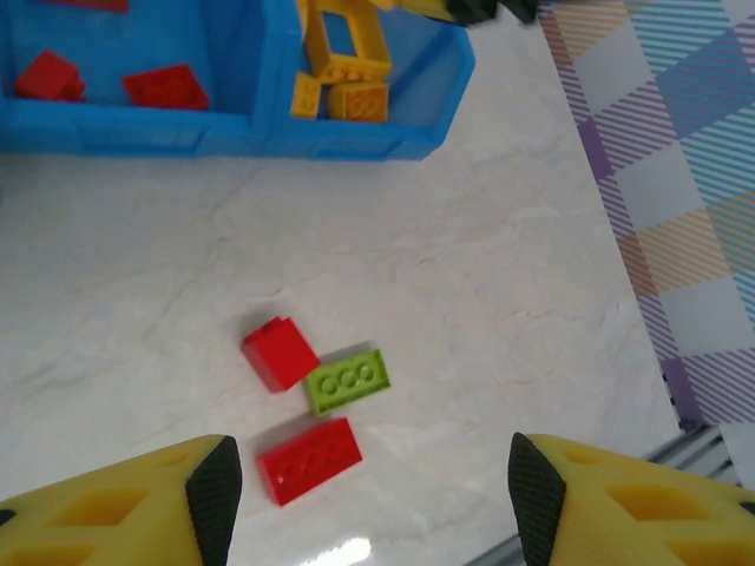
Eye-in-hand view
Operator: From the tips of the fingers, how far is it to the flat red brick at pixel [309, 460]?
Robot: About 0.23 metres.
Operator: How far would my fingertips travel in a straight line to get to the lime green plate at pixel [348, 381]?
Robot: About 0.25 metres.
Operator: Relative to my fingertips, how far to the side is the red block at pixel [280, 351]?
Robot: Left 0.06 metres.
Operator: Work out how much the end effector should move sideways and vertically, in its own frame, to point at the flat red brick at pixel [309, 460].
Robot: Left 0.04 metres, then down 0.16 metres.
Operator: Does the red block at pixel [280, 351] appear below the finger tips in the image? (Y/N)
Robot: N.
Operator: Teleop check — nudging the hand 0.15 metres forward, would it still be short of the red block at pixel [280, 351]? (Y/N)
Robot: Y.
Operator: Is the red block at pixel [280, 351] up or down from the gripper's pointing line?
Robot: Down.
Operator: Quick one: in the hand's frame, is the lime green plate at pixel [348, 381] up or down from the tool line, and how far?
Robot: Down 0.14 metres.
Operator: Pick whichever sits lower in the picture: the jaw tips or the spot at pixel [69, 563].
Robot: The spot at pixel [69, 563].
